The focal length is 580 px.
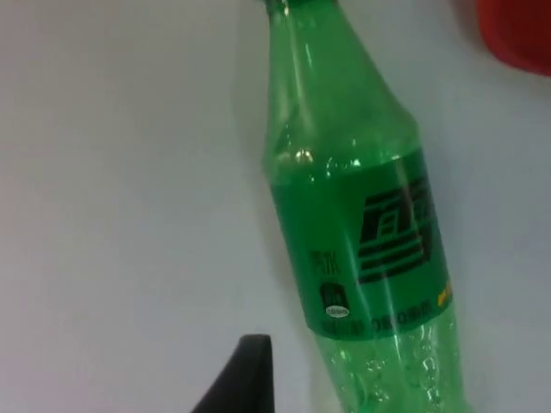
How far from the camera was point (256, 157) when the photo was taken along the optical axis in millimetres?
251

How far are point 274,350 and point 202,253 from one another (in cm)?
5.6

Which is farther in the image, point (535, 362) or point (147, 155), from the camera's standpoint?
point (535, 362)

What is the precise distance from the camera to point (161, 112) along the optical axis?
0.792 feet

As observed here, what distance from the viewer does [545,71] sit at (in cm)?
26.5

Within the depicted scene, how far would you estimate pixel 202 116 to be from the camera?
0.245m

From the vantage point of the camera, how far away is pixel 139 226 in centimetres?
24.5

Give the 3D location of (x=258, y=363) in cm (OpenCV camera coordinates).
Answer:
(-0.3, 2.7, 10.2)

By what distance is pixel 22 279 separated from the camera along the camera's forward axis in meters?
0.238

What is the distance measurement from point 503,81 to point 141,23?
0.163 metres

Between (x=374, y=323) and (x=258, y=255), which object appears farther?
(x=258, y=255)

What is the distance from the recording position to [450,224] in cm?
27.2

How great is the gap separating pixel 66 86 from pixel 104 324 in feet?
0.321

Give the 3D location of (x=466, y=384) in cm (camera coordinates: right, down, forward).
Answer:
(9.3, 8.7, 28.3)

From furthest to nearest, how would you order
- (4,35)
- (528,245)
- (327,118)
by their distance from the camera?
(528,245) → (4,35) → (327,118)

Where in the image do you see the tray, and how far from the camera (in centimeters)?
(542,25), 26.3 centimeters

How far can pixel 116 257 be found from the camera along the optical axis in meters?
0.244

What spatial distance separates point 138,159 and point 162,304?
0.205 ft
